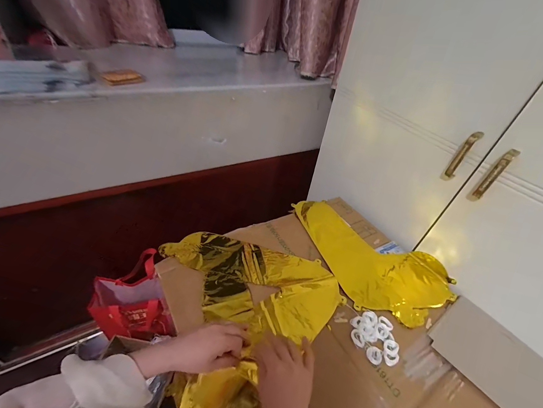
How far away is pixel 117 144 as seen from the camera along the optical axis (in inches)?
29.49

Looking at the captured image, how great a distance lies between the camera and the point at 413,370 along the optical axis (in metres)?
0.44

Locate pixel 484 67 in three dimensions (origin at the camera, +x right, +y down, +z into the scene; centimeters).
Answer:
(42.9, -27.6, 49.5)

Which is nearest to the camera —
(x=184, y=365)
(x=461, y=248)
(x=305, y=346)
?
(x=184, y=365)

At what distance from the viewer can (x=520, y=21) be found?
1.452 ft

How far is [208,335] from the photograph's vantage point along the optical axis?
385mm

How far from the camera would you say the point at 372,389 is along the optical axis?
1.370 feet

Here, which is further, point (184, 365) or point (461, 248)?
point (461, 248)

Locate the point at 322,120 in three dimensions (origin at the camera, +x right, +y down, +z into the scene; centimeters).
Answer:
(20.2, -33.1, 97.4)

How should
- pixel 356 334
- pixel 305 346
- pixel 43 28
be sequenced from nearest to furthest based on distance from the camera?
pixel 305 346 → pixel 356 334 → pixel 43 28

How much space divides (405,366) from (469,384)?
0.375 ft

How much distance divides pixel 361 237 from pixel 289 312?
31.0 cm

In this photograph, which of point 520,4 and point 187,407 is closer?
point 187,407

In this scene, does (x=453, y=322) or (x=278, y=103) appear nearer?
(x=453, y=322)

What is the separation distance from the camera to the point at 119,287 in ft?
3.05

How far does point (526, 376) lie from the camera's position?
486 mm

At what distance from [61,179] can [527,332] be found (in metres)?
1.08

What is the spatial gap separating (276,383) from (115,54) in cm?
117.7

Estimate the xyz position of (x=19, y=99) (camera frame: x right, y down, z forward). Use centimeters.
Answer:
(-51.8, -21.5, 50.7)

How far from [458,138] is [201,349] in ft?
2.12

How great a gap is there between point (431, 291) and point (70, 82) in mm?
1038

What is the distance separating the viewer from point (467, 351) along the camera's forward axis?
56.5 cm

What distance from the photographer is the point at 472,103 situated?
511 mm
